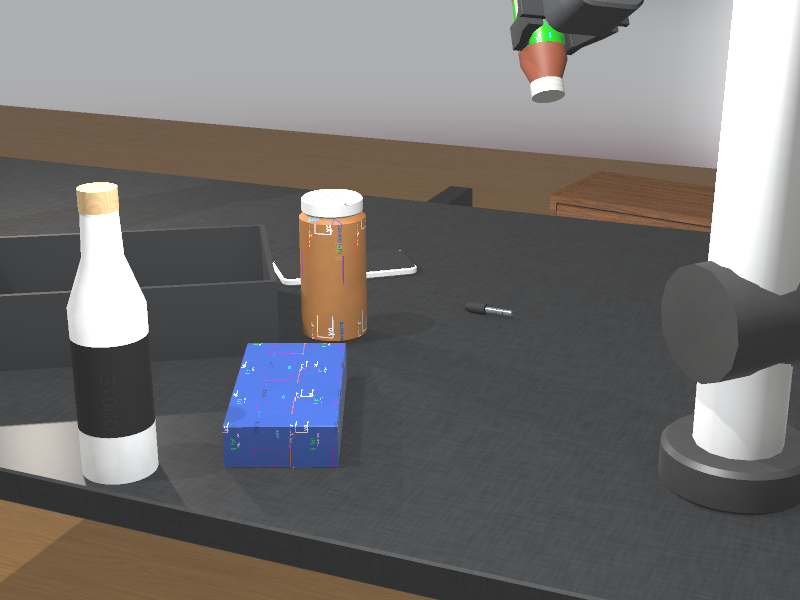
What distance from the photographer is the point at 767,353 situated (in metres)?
0.913

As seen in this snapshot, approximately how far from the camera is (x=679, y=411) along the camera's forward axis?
3.676 feet

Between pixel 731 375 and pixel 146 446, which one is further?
pixel 146 446

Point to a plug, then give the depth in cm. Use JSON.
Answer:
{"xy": [486, 309], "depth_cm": 134.7}

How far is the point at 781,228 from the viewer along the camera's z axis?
2.929ft

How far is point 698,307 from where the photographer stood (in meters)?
0.928

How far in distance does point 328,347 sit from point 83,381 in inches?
10.36

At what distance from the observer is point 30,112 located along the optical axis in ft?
21.885

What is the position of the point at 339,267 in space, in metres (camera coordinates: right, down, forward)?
(-0.059, -0.032, 1.241)

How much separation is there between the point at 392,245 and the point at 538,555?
74.5 centimetres

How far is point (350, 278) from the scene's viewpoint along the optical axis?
4.100 ft

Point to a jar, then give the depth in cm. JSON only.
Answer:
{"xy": [333, 265], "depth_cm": 123.9}

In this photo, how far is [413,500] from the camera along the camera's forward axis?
0.970 meters

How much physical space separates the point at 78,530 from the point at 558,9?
6.095 feet

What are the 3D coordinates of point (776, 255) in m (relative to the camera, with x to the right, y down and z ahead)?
(0.266, -0.031, 0.900)

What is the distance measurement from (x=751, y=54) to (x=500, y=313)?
0.530m

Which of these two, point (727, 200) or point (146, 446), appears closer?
point (727, 200)

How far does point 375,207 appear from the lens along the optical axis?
175.6 cm

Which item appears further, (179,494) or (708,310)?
(179,494)
